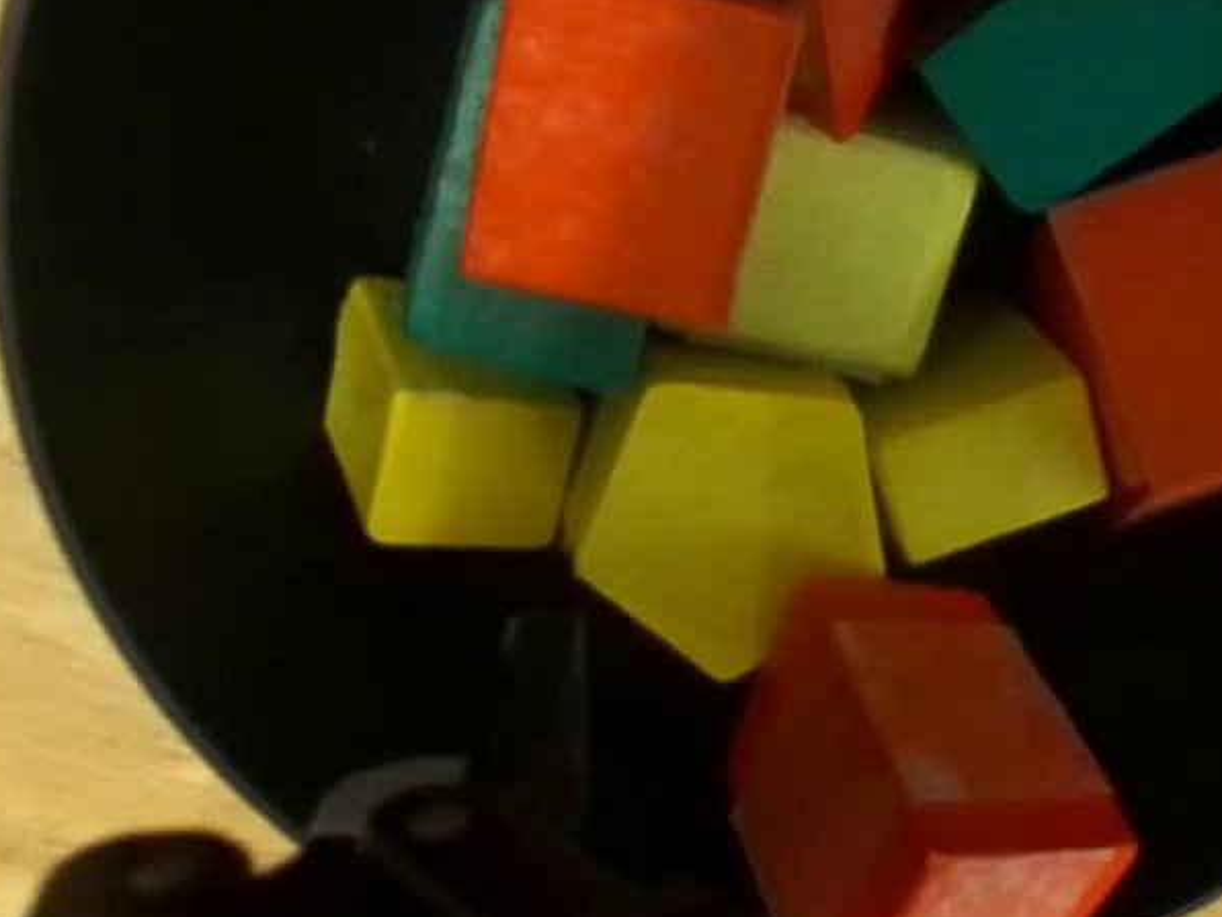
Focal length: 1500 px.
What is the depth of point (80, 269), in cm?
14.8
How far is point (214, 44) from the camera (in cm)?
15.9
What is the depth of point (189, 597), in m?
0.17
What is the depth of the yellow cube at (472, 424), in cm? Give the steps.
True size ≈ 3.3 cm
Endpoints: (326, 403), (576, 439)
Size in the image = sqrt((576 - 326)^2 + (439 - 403)^2) = 253 px
Distance = focal length * true size / size in the image = 1500 * 3.3 / 253 = 19.6 cm
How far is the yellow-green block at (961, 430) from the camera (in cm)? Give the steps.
True size ≈ 2.8 cm
Endpoints: (872, 460), (1086, 389)
Size in the image = sqrt((1086 - 872)^2 + (460 - 389)^2) = 225 px
Distance = focal length * true size / size in the image = 1500 * 2.8 / 225 = 18.7 cm
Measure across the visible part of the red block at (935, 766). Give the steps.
True size ≈ 4.3 cm
Endpoints: (754, 866), (1056, 701)
Size in the image = sqrt((1056 - 754)^2 + (866 - 701)^2) = 344 px
